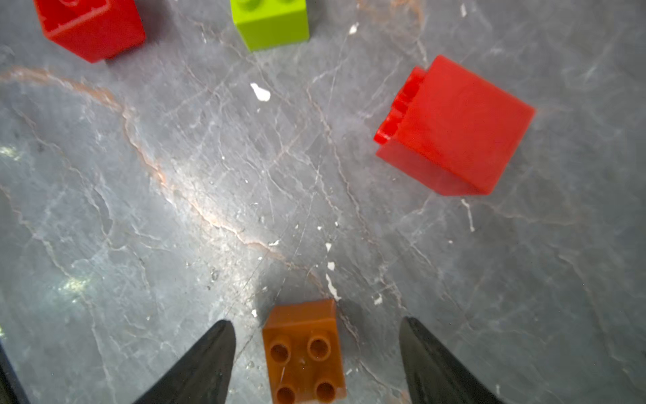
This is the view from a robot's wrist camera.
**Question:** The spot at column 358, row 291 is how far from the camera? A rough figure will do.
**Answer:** 11 cm, roughly.

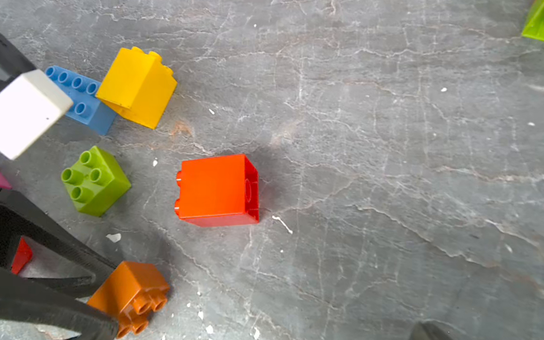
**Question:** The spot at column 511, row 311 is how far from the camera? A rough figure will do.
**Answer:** 16 cm, roughly.

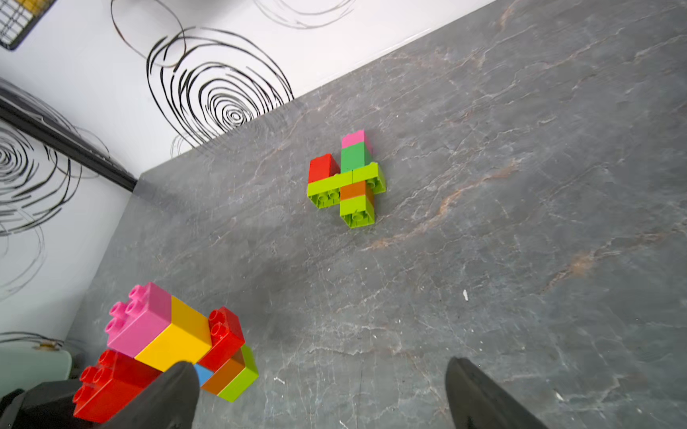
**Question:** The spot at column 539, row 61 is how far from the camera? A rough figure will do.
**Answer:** 33 cm, roughly.

